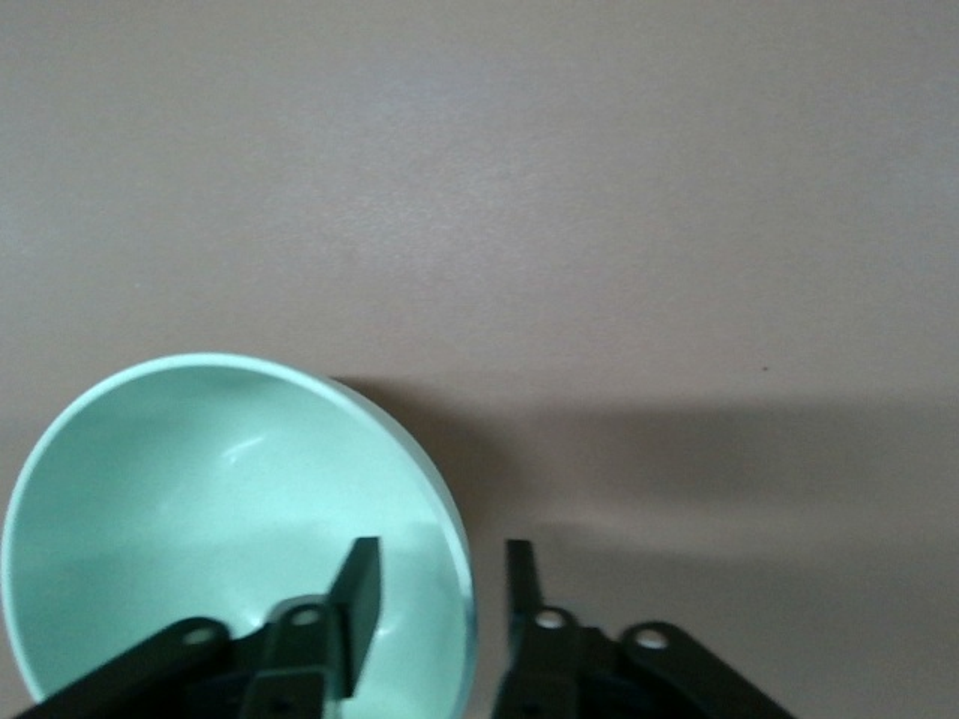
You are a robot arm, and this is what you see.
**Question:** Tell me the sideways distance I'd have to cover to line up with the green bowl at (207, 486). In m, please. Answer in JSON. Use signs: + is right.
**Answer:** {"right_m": -0.083}

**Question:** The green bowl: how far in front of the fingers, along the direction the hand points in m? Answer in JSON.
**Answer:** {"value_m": 0.035}

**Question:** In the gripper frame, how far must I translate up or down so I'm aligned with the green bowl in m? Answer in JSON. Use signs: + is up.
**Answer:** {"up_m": 0.014}

